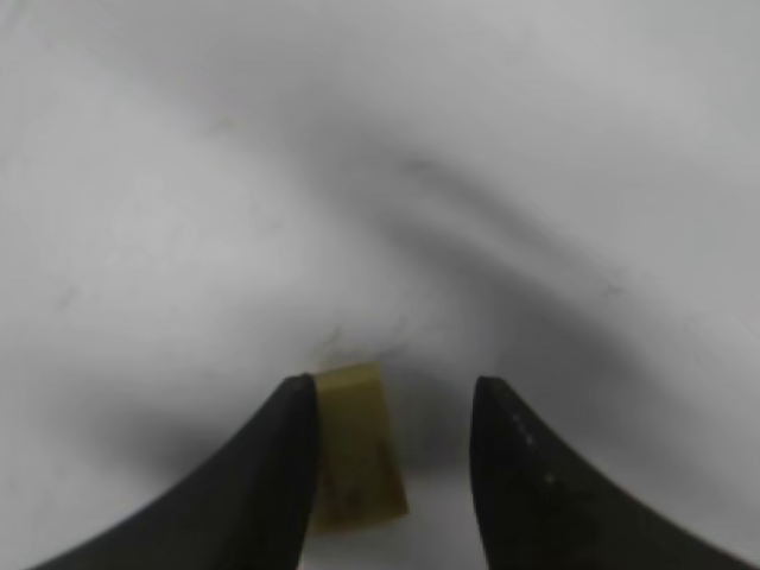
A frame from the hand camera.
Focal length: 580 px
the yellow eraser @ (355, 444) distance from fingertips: 1.1 centimetres
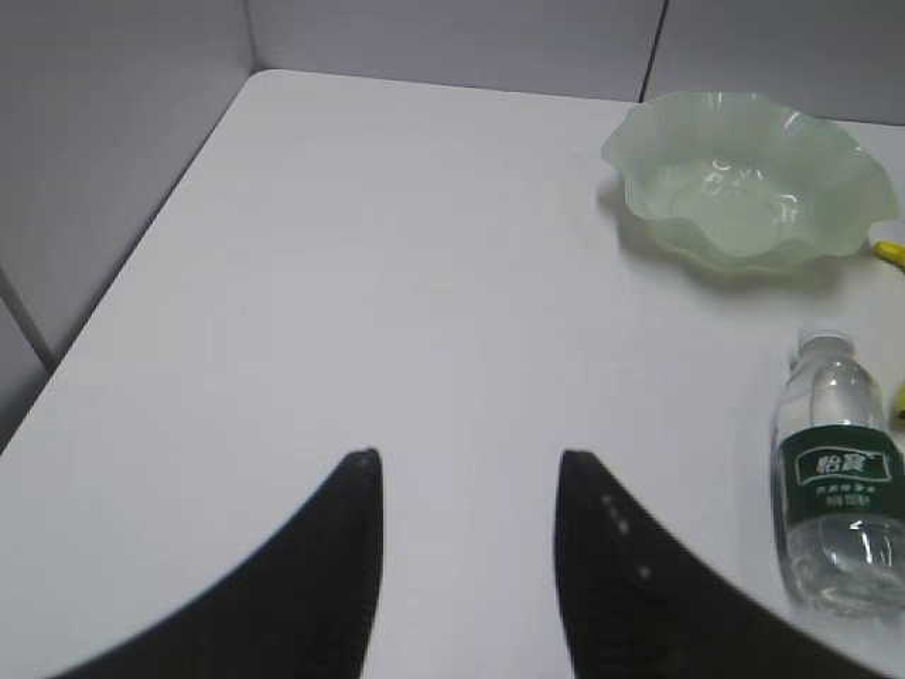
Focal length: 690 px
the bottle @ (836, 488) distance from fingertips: 30.0 centimetres
